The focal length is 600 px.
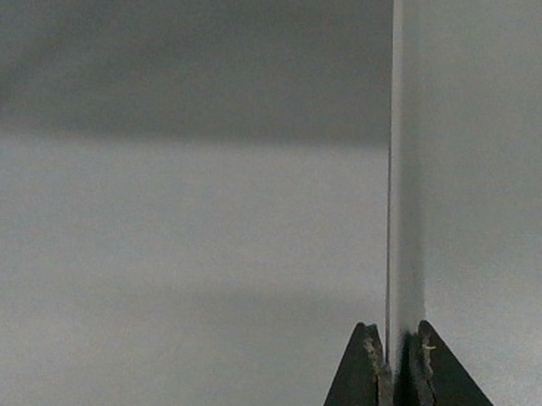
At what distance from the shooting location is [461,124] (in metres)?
0.13

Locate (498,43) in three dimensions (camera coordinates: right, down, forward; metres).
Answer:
(0.054, -0.038, 0.136)

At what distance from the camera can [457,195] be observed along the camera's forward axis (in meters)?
0.12

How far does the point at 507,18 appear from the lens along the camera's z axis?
13.9 cm

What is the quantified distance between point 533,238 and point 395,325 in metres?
0.04

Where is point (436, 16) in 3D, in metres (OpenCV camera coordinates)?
(0.041, -0.046, 0.143)

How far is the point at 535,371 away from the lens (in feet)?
0.33

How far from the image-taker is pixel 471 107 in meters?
0.13

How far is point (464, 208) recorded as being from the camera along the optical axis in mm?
120

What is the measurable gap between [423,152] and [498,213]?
0.078 feet

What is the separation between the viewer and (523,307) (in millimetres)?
108

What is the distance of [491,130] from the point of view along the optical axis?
0.412ft

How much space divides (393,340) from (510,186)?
50 mm

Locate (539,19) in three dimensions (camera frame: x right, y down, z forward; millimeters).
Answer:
(65, -45, 138)

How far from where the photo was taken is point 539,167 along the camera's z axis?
120 millimetres
